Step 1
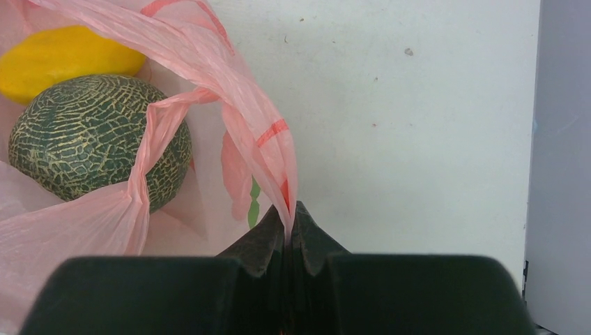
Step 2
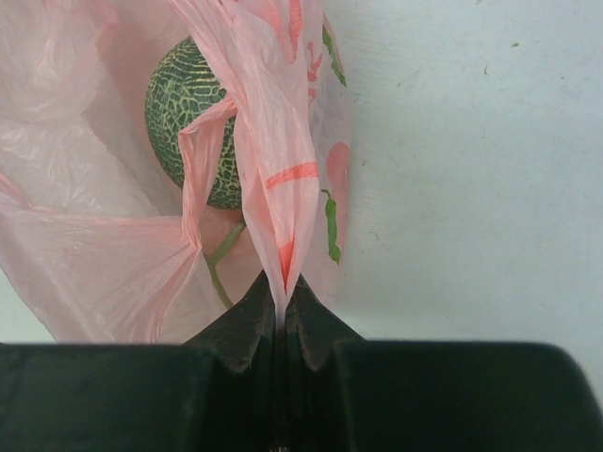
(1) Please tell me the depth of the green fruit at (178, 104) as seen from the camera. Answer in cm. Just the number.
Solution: 20.6
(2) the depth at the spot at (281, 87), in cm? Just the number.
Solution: 12.7
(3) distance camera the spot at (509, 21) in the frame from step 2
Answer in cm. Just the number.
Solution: 31.8
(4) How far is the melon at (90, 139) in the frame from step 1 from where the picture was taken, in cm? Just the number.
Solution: 20.8
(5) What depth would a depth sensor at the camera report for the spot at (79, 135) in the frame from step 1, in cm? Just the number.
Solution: 20.6
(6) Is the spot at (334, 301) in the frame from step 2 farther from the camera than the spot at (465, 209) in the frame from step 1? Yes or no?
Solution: No
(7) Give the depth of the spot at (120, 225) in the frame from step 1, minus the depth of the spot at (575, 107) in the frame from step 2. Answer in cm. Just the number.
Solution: -12.5
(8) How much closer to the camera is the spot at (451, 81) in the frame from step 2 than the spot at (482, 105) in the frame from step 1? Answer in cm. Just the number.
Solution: 5.6
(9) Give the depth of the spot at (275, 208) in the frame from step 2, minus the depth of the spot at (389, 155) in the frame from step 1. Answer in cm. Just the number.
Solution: -23.5
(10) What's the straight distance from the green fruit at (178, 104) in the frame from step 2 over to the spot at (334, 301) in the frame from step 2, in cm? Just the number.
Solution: 18.3
